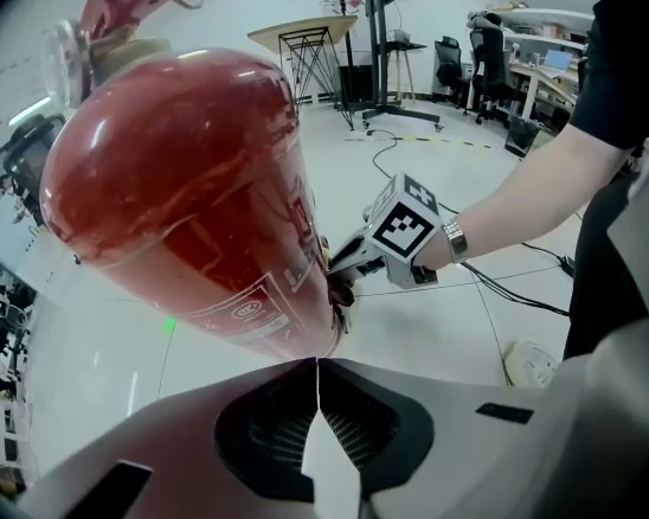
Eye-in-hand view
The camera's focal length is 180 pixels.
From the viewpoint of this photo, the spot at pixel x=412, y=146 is 86.5 cm away.
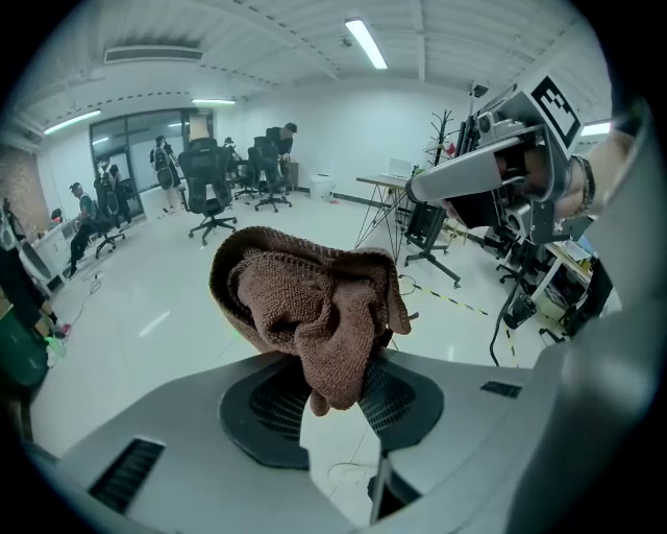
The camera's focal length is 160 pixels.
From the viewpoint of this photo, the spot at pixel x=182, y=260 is 126.9 cm away.
